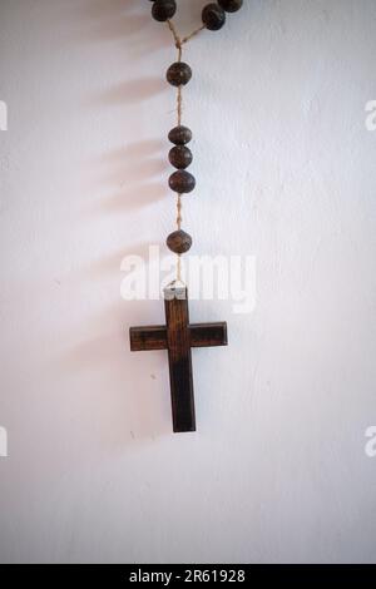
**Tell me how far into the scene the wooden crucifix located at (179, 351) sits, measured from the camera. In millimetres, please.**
432

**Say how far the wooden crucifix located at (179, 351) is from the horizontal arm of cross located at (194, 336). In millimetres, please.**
18

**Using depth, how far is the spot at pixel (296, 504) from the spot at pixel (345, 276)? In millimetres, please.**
219

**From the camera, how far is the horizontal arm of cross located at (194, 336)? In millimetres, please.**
430

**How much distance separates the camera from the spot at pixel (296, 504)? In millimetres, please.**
480

